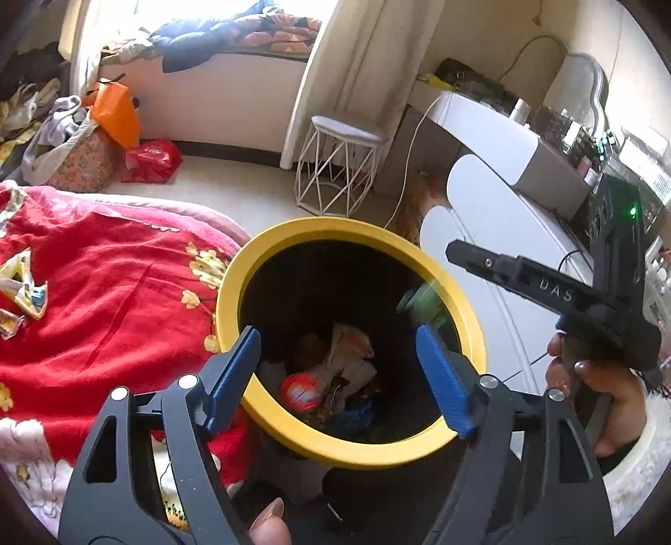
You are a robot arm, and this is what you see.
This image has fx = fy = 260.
Using depth, how far is the blurred green scrap near (424, 300) from the bin near (269, 260)?
=> roughly 20.0 cm
Give me the direct distance from the spot at pixel (120, 349) to the spot at pixel (437, 439).
=> Around 26.1 cm.
The spot at pixel (295, 167) and the spot at pixel (343, 287): distance?
=> I get 106.1 cm.
How far is the spot at pixel (367, 354) from the spot at pixel (213, 275)?
=> ~25.9 cm
